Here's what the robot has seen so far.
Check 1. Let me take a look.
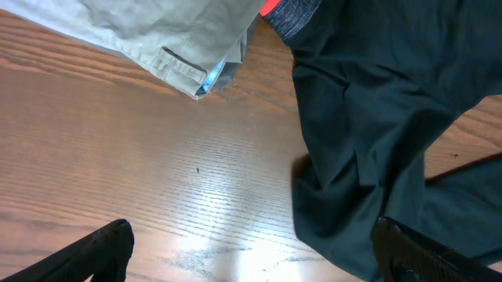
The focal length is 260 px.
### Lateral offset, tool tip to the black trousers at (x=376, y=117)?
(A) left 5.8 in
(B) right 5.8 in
(B) right 5.8 in

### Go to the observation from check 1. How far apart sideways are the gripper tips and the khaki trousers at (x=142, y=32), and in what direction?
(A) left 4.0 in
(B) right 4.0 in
(A) left 4.0 in

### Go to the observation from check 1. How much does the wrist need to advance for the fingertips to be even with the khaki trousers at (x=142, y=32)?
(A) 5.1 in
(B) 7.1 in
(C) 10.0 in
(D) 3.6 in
(B) 7.1 in

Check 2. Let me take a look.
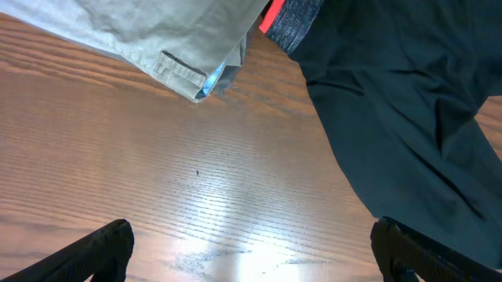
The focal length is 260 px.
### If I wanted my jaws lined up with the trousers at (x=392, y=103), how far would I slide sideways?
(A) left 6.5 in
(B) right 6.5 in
(B) right 6.5 in

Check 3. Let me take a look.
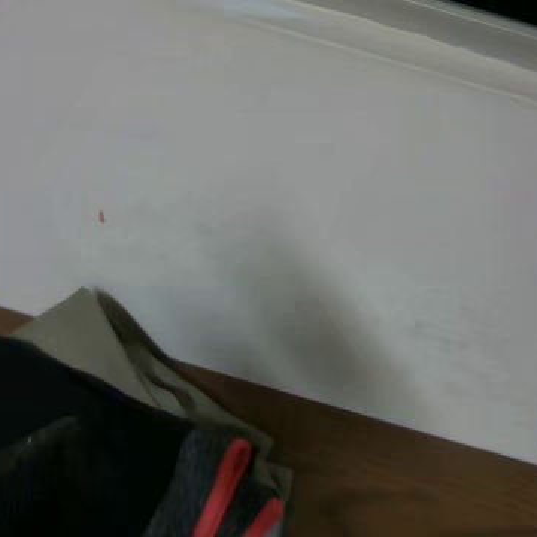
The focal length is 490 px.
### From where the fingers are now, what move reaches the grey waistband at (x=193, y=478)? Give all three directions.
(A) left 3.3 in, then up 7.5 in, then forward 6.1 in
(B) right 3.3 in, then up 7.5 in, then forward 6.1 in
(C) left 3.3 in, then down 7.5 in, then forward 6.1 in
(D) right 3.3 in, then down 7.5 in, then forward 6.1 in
(C) left 3.3 in, then down 7.5 in, then forward 6.1 in

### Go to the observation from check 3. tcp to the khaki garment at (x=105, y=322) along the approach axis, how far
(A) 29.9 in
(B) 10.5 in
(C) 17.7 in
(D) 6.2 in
(B) 10.5 in

